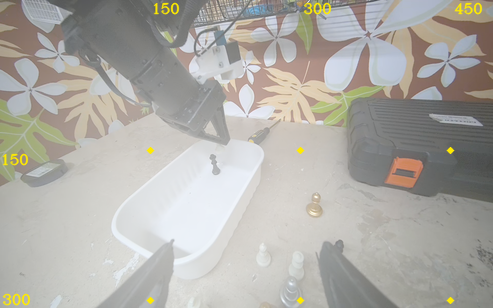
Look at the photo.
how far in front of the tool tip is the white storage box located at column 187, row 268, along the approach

2.2 inches.

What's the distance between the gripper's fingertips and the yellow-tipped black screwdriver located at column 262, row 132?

15.9 inches.

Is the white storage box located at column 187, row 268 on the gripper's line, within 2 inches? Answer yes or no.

No.

